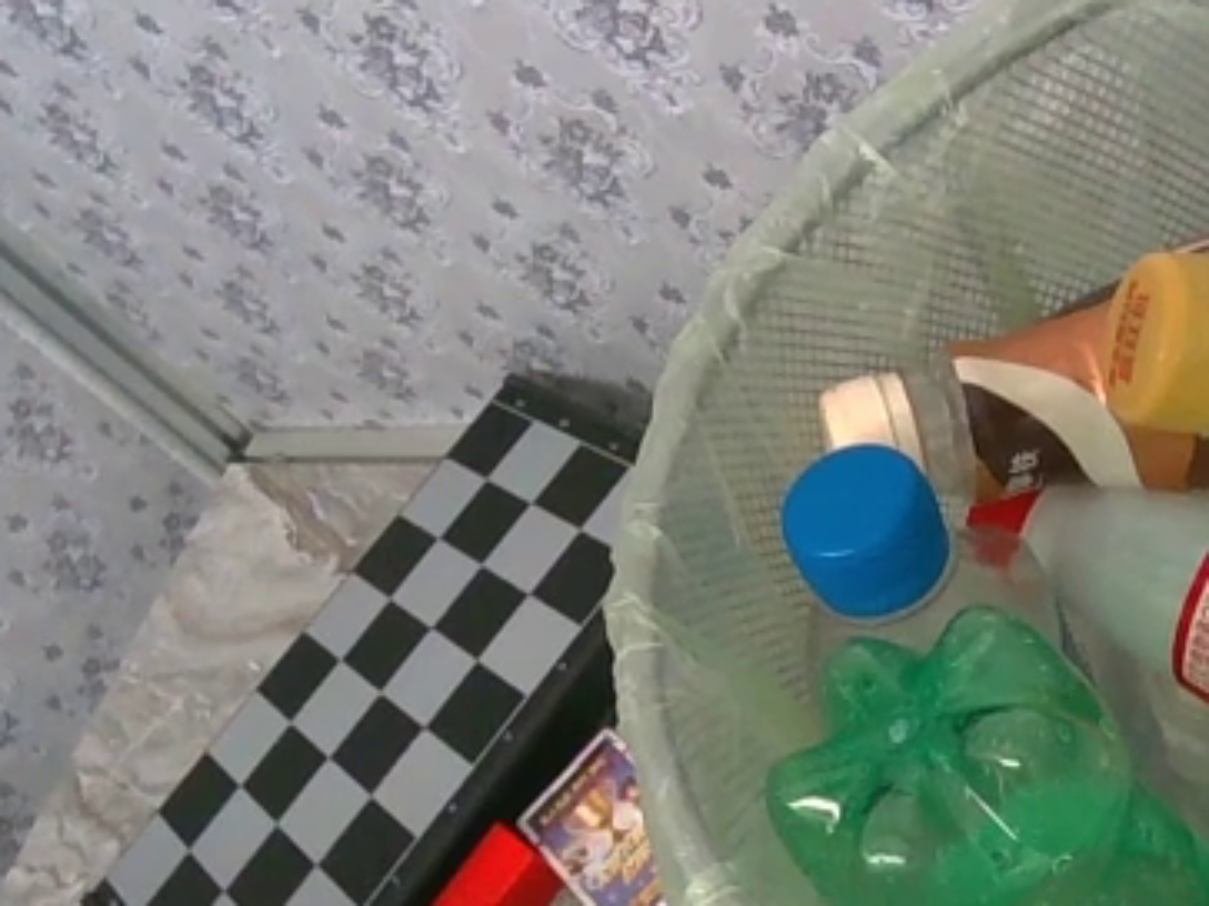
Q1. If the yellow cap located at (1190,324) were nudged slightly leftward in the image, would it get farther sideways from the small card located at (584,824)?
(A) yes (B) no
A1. B

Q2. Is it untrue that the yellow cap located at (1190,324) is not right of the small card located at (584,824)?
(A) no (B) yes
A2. B

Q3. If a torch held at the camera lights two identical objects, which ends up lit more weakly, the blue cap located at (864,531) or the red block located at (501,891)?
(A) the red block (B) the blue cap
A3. A

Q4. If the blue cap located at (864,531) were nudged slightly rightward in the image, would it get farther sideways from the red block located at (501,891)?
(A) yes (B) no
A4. A

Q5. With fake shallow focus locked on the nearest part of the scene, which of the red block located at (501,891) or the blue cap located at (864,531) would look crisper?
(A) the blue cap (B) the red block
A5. A

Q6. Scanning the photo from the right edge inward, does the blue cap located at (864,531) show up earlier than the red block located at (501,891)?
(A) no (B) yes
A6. B

